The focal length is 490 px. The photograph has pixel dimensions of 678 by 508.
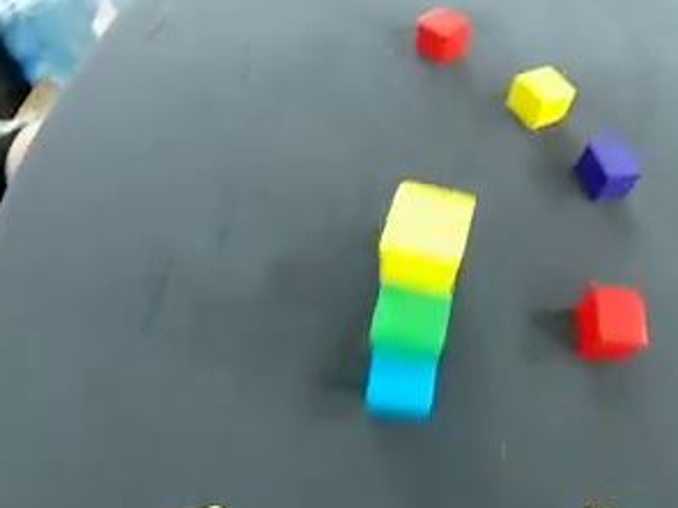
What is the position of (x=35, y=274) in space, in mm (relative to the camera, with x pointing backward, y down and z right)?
(-299, 5, -218)

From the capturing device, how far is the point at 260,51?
382mm

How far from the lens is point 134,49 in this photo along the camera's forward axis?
40.9 cm

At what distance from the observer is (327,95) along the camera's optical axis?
34.8 cm

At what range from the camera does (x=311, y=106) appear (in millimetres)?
343

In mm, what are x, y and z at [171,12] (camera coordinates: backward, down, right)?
(-434, -253, -176)

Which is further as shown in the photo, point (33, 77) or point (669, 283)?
point (33, 77)

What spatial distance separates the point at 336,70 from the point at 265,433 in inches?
10.62

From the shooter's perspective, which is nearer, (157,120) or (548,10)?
(157,120)

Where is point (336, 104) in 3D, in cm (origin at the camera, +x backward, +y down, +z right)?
(-34.3, -11.0, -0.4)

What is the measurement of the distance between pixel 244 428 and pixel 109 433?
0.278ft

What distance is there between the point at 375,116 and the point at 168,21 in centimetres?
25.7

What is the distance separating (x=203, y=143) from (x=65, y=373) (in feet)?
0.594

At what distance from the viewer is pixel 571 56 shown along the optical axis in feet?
1.200

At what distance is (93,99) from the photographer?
1.245 ft

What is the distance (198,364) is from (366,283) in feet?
0.345

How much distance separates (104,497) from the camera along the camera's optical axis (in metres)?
0.226

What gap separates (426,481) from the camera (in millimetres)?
219

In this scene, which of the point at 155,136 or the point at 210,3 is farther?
the point at 210,3

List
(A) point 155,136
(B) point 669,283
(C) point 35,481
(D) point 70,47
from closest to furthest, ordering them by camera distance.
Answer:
1. (C) point 35,481
2. (B) point 669,283
3. (A) point 155,136
4. (D) point 70,47

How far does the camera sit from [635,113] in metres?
0.332

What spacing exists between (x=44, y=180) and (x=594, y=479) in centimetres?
43.8

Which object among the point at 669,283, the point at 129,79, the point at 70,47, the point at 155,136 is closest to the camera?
the point at 669,283
